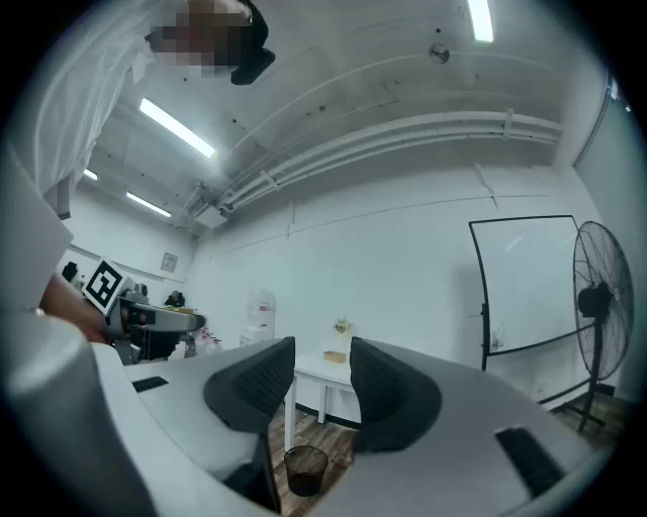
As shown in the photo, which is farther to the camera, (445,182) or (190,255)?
(190,255)

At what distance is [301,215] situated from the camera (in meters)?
2.161

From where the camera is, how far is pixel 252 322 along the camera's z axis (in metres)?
1.638

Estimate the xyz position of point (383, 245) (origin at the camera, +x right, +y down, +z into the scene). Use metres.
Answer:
(0.591, -0.160, 1.439)

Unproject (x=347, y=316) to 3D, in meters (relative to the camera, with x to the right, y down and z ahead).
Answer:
(0.221, 0.518, 1.384)

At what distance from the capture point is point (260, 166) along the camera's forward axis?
2177 mm

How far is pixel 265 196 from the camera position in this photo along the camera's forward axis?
2.911 m

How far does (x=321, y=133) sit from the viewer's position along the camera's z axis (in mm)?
2030

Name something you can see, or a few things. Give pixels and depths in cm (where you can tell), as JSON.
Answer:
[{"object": "white table", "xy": [318, 376], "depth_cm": 74.8}, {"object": "small tan box-shaped container", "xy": [334, 356], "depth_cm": 99.8}, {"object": "white water dispenser", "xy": [261, 307]}, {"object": "black pedestal fan", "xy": [595, 303]}, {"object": "black-framed whiteboard", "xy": [526, 284]}]

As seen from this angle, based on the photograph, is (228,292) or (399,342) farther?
(228,292)

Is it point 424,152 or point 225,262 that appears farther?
point 225,262

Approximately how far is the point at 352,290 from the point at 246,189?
2.158 m

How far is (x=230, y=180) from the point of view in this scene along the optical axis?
261.5 centimetres

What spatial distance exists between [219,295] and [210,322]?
2.026 ft

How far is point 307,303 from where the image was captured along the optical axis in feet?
5.348

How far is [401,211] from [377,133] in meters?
0.927

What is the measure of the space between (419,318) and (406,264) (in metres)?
0.488

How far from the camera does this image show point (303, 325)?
156.3 centimetres
